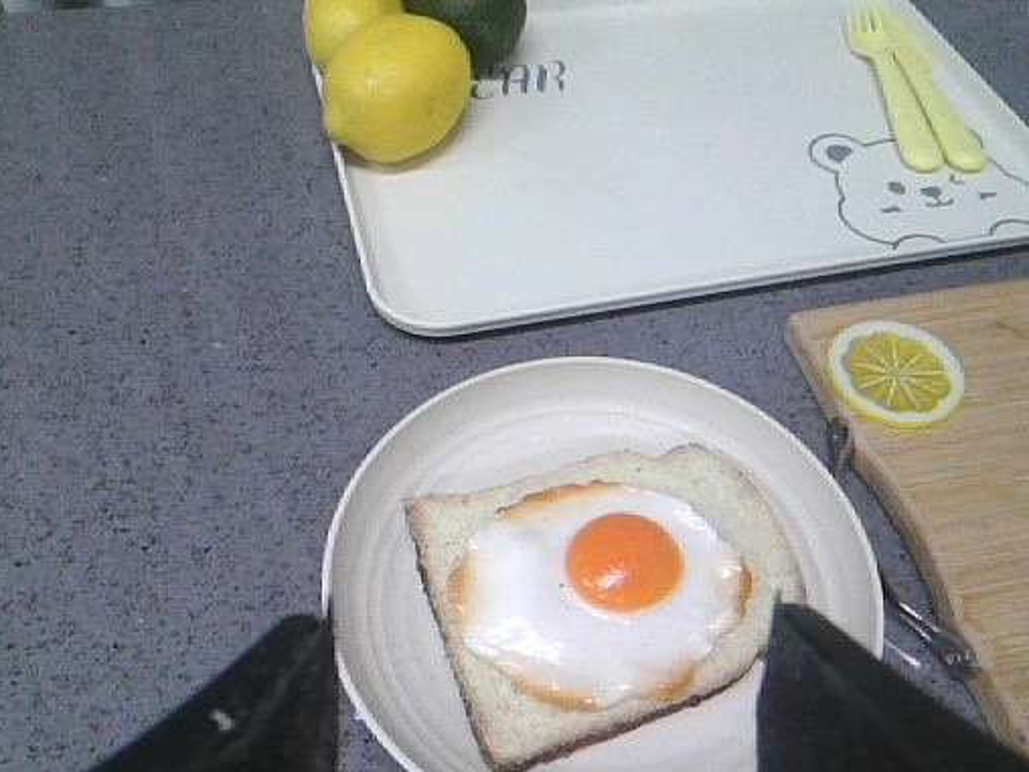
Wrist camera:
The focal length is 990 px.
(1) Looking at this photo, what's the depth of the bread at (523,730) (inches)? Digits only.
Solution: 12.8
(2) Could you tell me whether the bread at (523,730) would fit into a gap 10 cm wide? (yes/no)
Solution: No.
